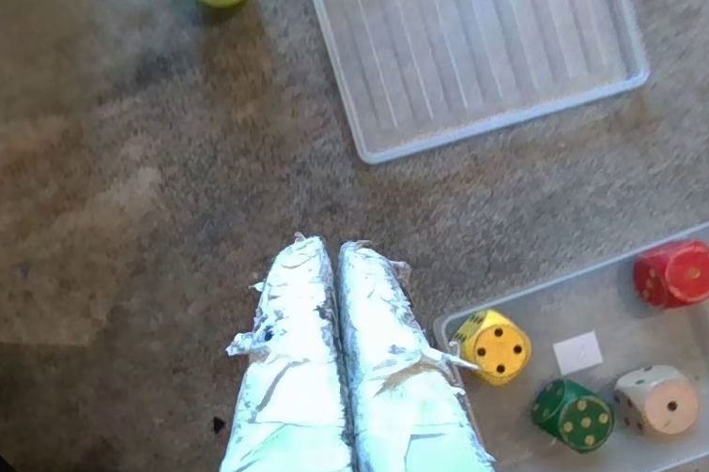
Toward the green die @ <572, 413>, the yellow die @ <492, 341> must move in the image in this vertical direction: down.
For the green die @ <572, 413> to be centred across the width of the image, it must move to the left.
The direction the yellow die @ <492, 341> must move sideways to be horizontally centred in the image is left.
